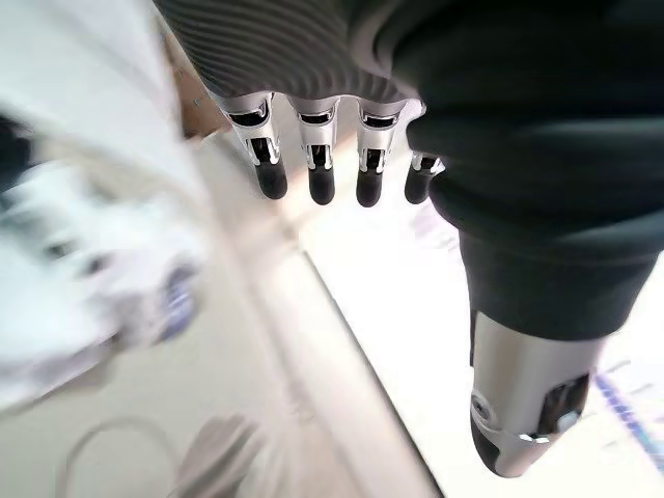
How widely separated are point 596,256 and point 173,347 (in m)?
0.460

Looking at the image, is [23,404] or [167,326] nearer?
[23,404]

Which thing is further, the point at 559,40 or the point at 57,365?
the point at 57,365

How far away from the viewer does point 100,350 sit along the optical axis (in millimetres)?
332

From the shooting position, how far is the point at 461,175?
61mm

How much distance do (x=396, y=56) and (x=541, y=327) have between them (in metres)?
0.062

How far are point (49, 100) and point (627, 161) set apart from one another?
0.645 m

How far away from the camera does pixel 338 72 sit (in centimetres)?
8.1

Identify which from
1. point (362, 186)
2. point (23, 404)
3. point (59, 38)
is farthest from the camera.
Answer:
point (59, 38)

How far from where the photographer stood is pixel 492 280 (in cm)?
6.7

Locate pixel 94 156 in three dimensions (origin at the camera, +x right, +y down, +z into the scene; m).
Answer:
(-0.356, -0.162, 0.476)

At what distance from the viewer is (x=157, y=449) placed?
36.5 centimetres

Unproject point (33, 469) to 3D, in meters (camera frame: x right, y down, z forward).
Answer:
(-0.245, 0.163, 0.257)

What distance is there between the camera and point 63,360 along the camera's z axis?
298mm

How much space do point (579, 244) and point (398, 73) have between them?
0.046m

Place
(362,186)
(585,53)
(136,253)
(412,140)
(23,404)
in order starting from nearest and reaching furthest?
1. (585,53)
2. (412,140)
3. (362,186)
4. (23,404)
5. (136,253)

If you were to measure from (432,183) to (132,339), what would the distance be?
0.405 m

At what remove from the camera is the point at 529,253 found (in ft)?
0.190

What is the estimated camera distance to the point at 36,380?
275 millimetres

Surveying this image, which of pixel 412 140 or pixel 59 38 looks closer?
pixel 412 140

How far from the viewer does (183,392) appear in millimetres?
411

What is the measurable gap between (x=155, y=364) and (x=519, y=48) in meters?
0.444

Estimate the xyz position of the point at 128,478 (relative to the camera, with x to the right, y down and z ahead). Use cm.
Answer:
(-21.5, 21.7, 33.1)
